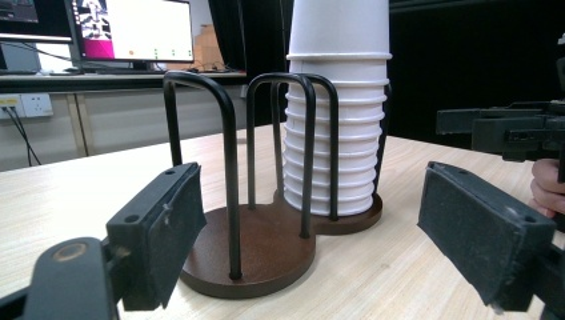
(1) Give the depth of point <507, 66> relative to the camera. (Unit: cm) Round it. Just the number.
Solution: 61
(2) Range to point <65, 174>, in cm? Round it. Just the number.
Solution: 37
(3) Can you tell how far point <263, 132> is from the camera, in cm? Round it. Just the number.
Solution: 60
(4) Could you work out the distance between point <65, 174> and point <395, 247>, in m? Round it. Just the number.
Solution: 0.40
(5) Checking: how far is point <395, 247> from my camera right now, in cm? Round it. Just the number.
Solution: 23
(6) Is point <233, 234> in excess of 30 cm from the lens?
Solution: No.
